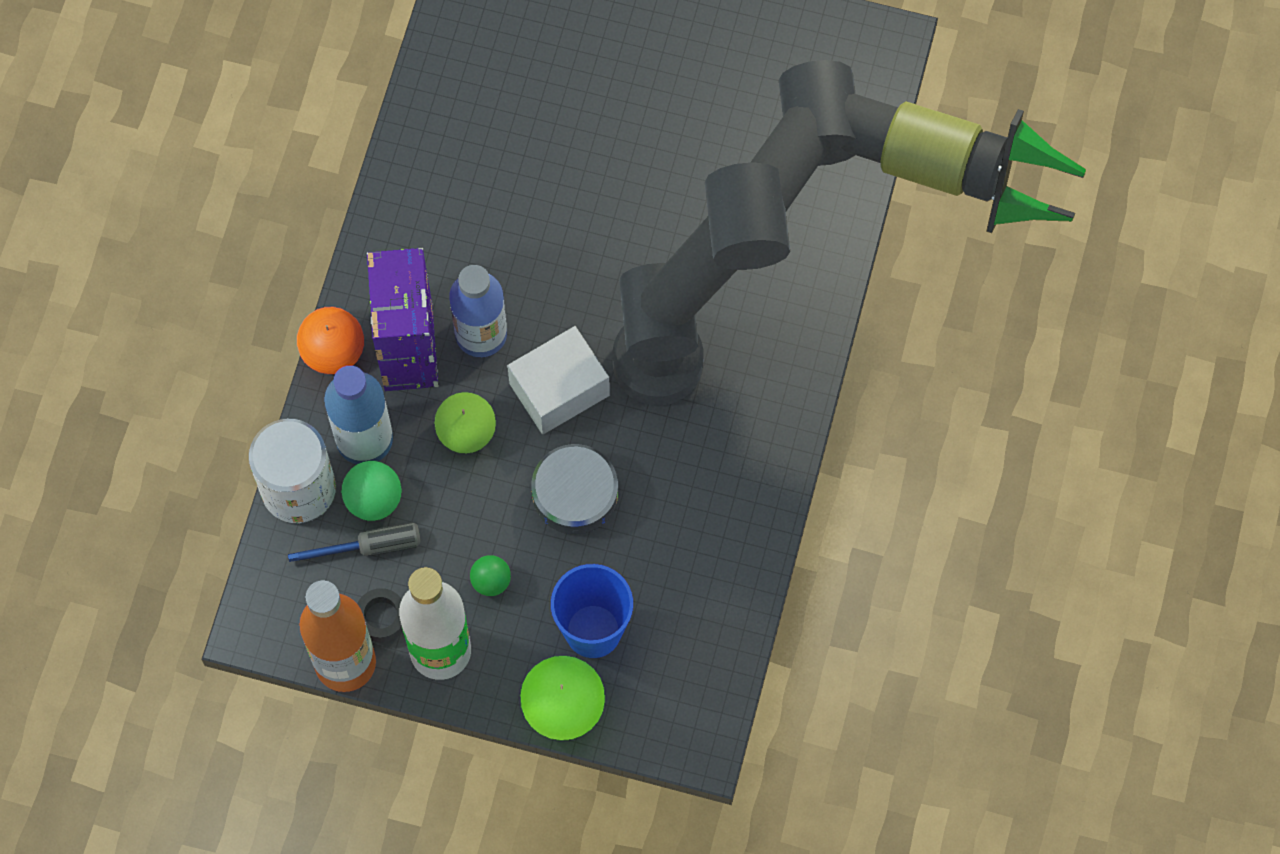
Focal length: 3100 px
Operator: Is the separation between the point at x=267, y=413 and the camera under 3 m? True or false?
Robot: false
Operator: How far apart are the ball seen at x=490, y=575 and the point at x=255, y=125 in real space, point to point, in m? Digits only.
Robot: 1.26
Operator: What's the camera's distance to the ball seen at x=490, y=575, in m? Digits only.
Robot: 3.00
Operator: I need to know which of the point at x=255, y=125 and the can seen at x=574, y=489 is farther from the camera.
Robot: point at x=255, y=125
Operator: Tell me how far into the scene the point at x=431, y=225 sits, measured from the camera. Report lengths in m. Digits only.
Robot: 3.16
Operator: Which is nearer to us in this shot, the point at x=604, y=774 or the point at x=266, y=567?
Robot: point at x=266, y=567
Operator: Is the point at x=1054, y=761 more than 2 m from where the picture was taken? True or false?
Robot: true
Operator: For this image, determine the depth of the point at x=594, y=583. Report lengths in m. Digits only.
Robot: 2.98
